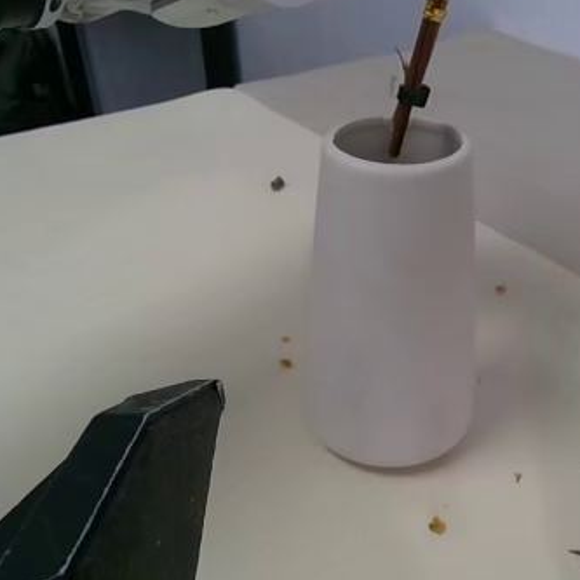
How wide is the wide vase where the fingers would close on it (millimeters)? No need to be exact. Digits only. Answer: 65
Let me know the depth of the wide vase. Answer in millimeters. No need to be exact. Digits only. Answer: 255
